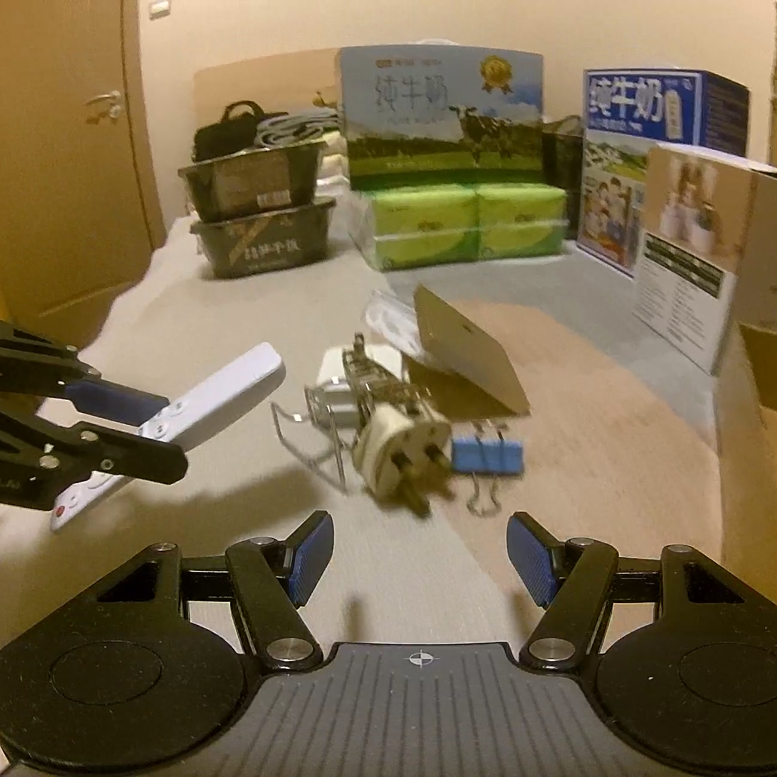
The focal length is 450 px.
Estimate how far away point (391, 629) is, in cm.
17.5
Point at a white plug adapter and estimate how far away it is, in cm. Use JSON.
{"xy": [401, 446], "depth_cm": 21.4}
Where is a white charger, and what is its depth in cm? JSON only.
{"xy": [338, 374], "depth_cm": 28.4}
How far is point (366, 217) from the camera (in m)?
0.503
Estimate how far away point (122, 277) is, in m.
1.456
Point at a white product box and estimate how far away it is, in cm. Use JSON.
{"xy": [715, 251], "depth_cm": 28.5}
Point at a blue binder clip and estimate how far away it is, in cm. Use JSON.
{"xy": [488, 458], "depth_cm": 24.3}
